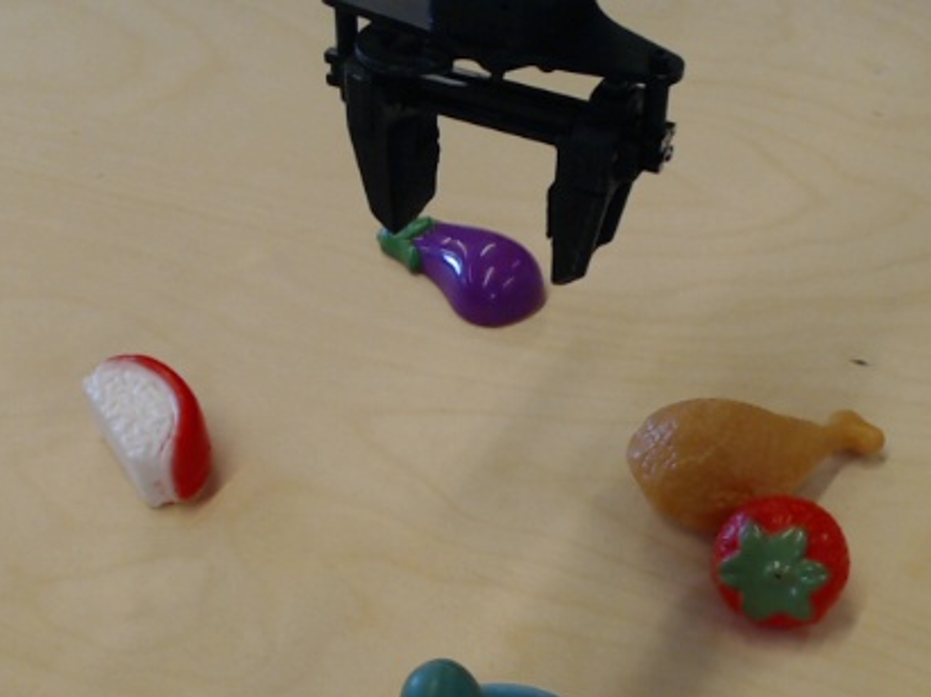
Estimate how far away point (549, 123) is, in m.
0.366
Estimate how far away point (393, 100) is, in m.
0.376
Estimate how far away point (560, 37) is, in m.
0.355
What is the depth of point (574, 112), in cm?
36.5
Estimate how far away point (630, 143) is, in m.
0.359
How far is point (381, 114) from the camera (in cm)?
37.7
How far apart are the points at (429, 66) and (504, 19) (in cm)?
4.2
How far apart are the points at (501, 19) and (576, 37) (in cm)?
2.3
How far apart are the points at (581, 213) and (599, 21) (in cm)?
4.9
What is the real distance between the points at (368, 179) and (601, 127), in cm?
7.6
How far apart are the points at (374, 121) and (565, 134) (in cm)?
5.6
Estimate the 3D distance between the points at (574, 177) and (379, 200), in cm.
6.6
